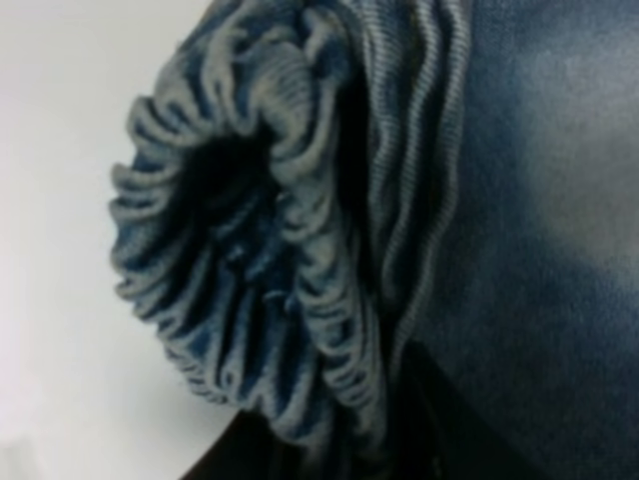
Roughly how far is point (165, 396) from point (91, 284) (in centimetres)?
4.1

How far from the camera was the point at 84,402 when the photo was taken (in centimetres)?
18.4

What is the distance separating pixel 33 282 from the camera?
0.182 meters

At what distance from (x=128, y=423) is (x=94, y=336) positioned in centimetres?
2.9

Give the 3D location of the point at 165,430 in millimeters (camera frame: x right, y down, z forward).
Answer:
(-48, 60, 190)

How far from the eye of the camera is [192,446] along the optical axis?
19.2 cm

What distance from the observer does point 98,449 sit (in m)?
0.185

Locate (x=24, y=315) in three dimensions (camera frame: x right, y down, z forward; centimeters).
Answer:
(-8.7, 2.3, 18.2)

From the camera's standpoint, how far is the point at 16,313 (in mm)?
181

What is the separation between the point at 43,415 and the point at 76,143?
8.1cm

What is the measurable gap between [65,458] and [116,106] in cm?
10.7

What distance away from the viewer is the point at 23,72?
17.8cm

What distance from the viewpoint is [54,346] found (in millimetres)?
182

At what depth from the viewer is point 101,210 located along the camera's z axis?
0.185 metres

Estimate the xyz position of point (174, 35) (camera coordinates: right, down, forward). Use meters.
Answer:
(-0.044, -0.061, 0.186)

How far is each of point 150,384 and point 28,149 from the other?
0.258 ft

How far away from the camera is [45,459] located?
0.182m

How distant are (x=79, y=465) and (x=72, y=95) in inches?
4.38
